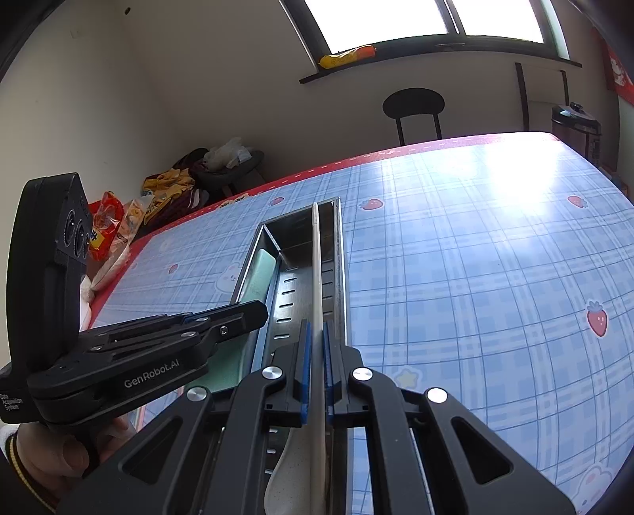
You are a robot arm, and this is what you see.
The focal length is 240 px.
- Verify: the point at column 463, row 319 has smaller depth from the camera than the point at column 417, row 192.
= yep
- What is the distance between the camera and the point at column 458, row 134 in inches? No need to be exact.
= 35
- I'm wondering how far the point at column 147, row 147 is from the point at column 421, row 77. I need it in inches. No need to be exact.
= 53
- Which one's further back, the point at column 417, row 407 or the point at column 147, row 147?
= point at column 147, row 147
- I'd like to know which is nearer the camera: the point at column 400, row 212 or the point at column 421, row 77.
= point at column 400, row 212
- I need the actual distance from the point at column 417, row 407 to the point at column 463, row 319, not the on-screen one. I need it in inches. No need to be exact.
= 4
